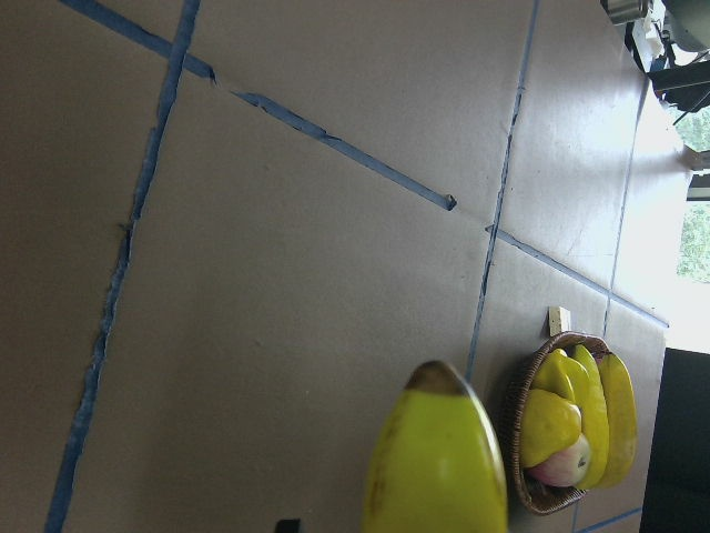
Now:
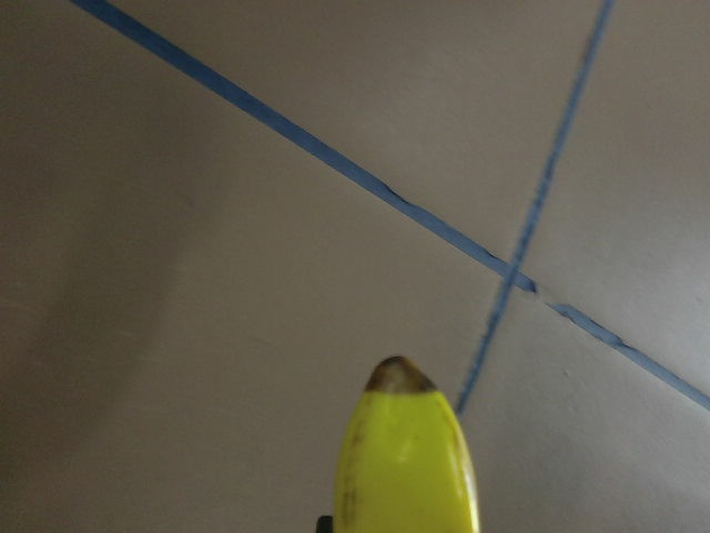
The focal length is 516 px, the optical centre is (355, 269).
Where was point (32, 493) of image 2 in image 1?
out of view
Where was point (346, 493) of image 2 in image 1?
moved
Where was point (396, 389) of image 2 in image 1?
moved
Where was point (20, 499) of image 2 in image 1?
out of view
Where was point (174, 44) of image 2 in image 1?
out of view
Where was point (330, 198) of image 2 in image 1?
out of view
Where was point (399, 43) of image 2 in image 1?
out of view
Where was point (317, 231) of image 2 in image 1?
out of view
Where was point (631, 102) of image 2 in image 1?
out of view
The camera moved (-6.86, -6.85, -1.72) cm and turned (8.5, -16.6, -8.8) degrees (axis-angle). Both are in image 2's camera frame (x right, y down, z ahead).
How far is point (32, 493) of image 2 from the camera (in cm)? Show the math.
Match in image 1: out of view, so can't triangulate
Estimated depth: about 24.8 cm
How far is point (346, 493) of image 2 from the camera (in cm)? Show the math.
Match in image 1: it moved, so can't triangulate
Estimated depth: about 12.6 cm
